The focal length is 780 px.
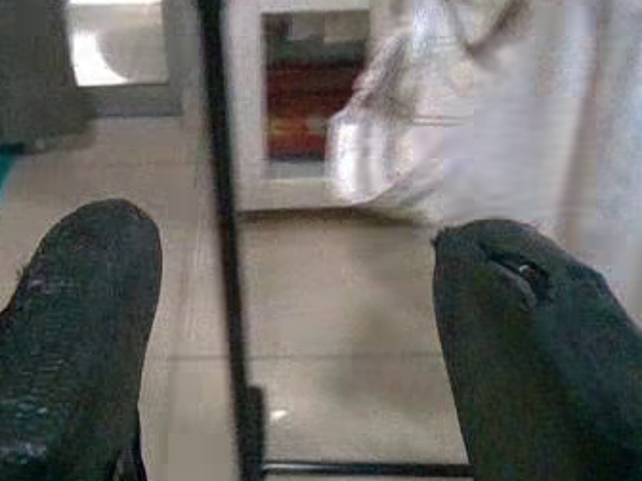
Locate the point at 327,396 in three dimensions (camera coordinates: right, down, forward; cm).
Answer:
(0.6, 19.3, 96.7)

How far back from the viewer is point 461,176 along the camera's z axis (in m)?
0.428

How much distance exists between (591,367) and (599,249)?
1.093 feet

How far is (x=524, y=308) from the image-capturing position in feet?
0.251

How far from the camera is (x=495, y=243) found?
0.088m

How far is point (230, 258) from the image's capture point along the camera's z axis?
25.32 inches

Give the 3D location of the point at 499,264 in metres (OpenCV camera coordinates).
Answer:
(0.019, 0.003, 0.083)

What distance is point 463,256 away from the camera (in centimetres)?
9.2

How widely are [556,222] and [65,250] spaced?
35.2 cm

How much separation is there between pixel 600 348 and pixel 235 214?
56.2cm

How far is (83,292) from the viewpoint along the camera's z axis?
2.81 inches

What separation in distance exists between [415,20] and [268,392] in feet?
2.047

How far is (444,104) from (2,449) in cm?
39.9

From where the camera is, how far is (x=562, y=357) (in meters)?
0.070

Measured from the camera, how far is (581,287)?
0.257 feet

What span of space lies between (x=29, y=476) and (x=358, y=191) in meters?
0.419

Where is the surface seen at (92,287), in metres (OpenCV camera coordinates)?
(-0.022, 0.005, 0.072)

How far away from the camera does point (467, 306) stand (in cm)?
9.1
